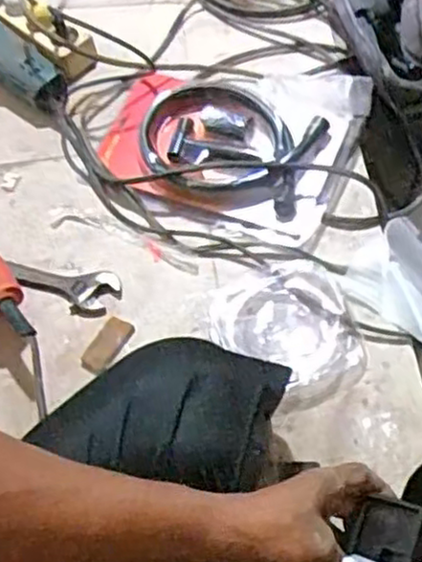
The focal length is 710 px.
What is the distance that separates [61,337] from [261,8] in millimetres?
545

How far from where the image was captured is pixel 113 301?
78.2 cm

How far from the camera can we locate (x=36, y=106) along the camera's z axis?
3.064 feet

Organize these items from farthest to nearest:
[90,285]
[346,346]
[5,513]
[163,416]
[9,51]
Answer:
1. [9,51]
2. [90,285]
3. [346,346]
4. [163,416]
5. [5,513]

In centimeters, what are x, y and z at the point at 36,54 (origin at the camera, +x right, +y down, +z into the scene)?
(-22.0, -28.6, 93.3)

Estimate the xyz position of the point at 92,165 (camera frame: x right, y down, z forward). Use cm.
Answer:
(-14.6, -14.2, 89.6)

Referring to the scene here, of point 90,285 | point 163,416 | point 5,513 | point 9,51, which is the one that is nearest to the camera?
point 5,513

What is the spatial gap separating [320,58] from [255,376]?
514mm

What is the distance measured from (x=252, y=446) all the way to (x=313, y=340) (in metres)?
0.184

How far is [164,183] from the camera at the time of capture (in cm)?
83.0

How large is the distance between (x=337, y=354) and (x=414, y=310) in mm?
111

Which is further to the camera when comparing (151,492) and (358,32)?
(358,32)

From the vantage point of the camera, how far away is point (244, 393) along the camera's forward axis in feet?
1.917

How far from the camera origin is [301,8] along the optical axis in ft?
3.235

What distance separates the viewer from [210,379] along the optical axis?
1.898 feet

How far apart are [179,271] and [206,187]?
103 millimetres

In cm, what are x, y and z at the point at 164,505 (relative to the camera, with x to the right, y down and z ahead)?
(-3.2, 15.3, 47.5)

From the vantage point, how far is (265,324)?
737 millimetres

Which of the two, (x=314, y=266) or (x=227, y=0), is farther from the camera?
(x=227, y=0)

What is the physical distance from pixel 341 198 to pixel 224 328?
0.213 m

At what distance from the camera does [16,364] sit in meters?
0.757

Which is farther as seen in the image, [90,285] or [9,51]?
[9,51]

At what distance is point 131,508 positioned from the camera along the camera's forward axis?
0.468 metres
